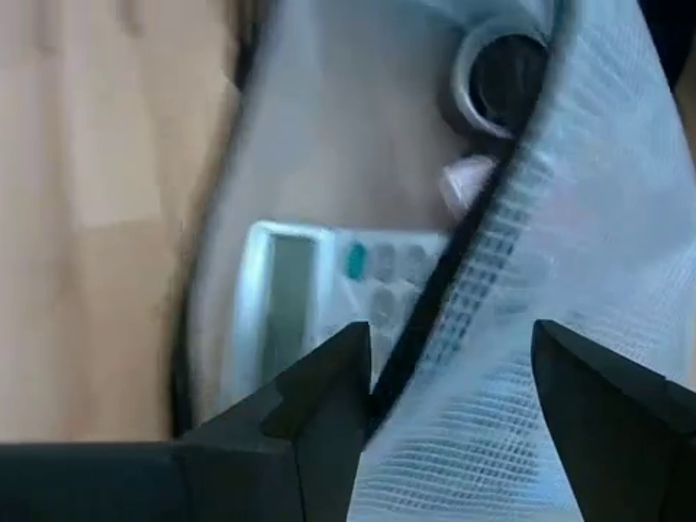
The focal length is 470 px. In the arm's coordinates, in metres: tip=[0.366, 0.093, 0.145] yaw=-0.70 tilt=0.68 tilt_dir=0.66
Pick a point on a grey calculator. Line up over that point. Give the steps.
Grey calculator: at (313, 290)
Where the gripper would land: (384, 380)
Gap right in the picture ≈ -0.039 m
Gap up in the picture ≈ 0.044 m
Picture right, in the arm's axes = (cos(yaw), sin(yaw)) = (cos(-0.70), sin(-0.70)) = (0.765, -0.644)
Picture up, in the arm's axes = (-sin(yaw), cos(yaw)) = (0.644, 0.765)
Move = gap right * picture right + gap up * picture up = -0.039 * (0.765, -0.644) + 0.044 * (0.644, 0.765) = (-0.001, 0.059) m
New position = tip + move = (0.366, 0.093) + (-0.001, 0.059) = (0.365, 0.152) m
Distance to move = sqrt((-0.001)^2 + 0.059^2) = 0.059 m
Already lined up (within 0.02 m)? 0.059 >= 0.02, so no
